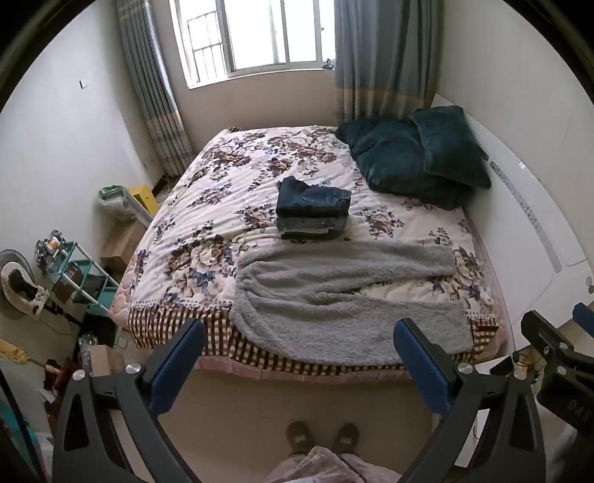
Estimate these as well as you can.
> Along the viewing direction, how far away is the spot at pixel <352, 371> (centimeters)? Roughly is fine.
64
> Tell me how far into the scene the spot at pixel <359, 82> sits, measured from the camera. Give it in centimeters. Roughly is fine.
141
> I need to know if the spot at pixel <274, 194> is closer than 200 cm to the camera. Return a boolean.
true
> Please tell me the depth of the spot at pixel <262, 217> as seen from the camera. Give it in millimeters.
1062
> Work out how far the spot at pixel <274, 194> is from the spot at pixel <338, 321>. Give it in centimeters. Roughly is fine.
74
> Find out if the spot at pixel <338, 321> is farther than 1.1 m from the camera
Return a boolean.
false
